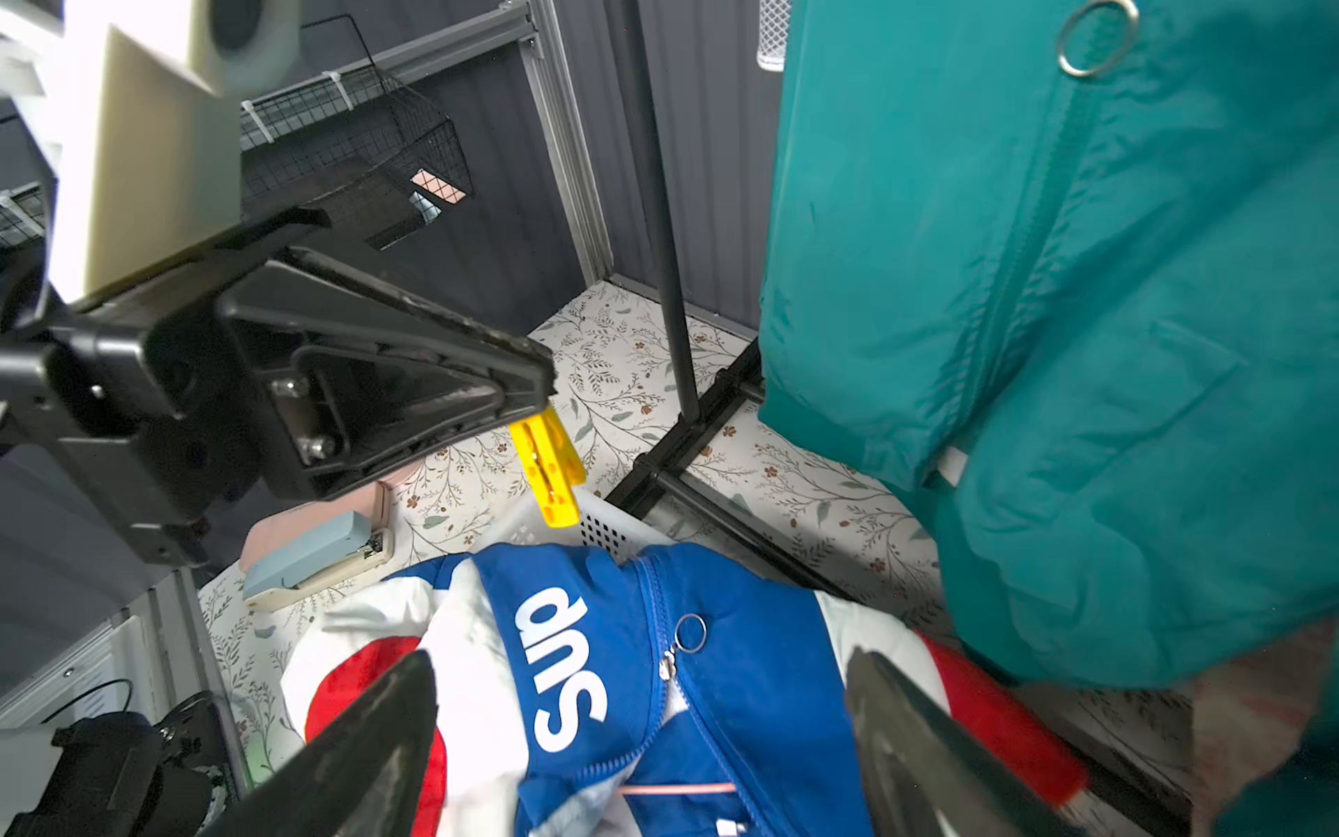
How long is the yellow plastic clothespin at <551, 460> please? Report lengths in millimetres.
Roughly 40 mm.
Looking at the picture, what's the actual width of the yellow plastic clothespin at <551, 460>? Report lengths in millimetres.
About 19 mm, judging by the image.
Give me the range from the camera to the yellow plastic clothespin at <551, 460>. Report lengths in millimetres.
It's roughly 157 mm from the lens.
